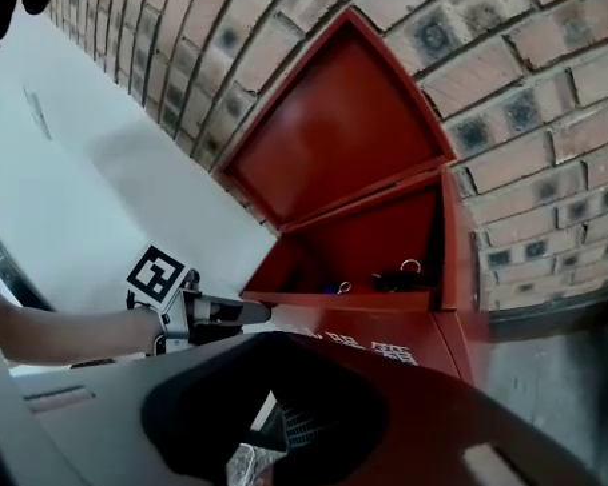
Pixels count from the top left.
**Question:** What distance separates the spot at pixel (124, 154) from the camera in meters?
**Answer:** 0.329 m

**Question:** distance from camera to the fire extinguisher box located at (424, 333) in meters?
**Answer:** 0.142 m

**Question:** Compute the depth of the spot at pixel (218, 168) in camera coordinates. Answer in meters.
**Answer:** 0.416 m

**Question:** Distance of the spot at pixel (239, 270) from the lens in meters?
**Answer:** 0.467 m

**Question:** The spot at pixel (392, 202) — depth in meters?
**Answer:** 0.280 m

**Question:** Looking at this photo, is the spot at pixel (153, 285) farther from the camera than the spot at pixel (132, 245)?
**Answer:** no

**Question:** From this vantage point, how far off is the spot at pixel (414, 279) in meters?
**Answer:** 0.220 m

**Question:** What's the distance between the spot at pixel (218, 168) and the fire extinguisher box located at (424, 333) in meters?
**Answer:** 0.463 m

